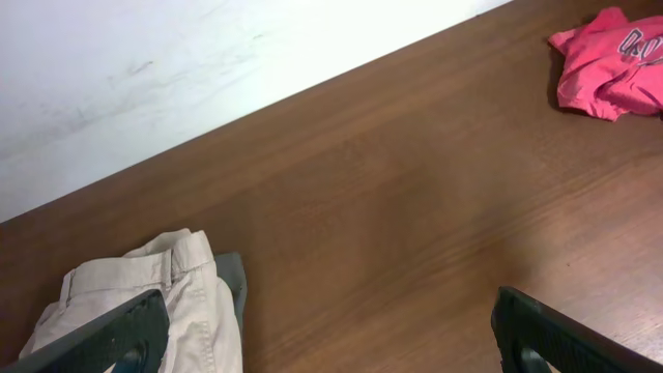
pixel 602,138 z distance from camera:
553mm.
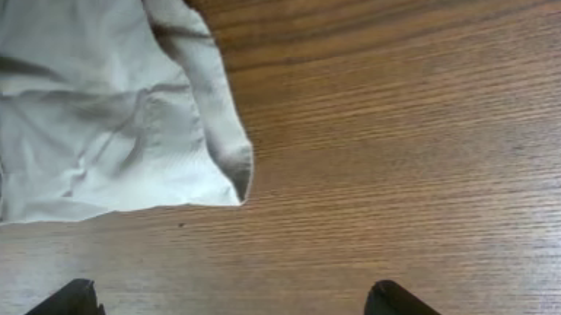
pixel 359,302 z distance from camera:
249mm.
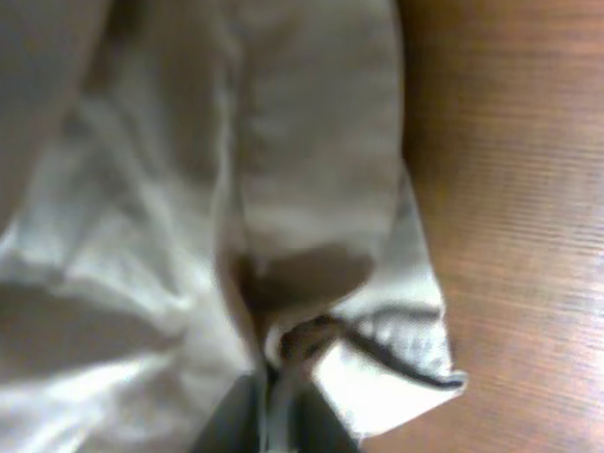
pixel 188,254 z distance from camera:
102mm.
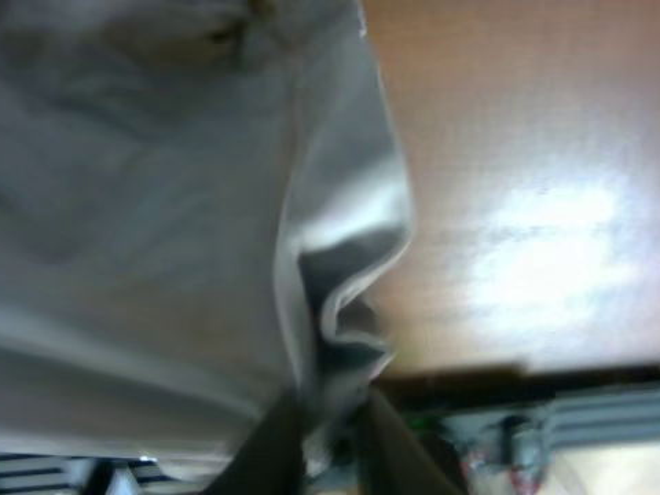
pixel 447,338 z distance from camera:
322mm.
